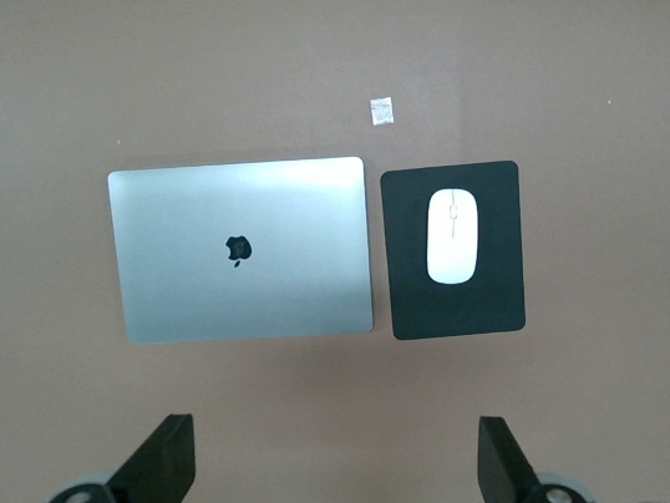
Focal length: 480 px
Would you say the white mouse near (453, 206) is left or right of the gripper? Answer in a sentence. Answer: To reach the white mouse near (453, 206), the hand has to go right.
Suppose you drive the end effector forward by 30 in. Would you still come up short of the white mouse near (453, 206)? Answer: no
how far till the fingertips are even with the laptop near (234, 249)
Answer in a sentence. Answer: Along where the gripper points, the separation between its tips and the laptop near (234, 249) is 41.5 cm.
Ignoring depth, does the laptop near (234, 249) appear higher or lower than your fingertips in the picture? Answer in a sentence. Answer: The laptop near (234, 249) is higher in the picture.
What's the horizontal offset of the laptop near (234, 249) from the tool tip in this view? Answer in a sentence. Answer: With respect to the gripper tips, the lateral displacement of the laptop near (234, 249) is 14.9 cm left.
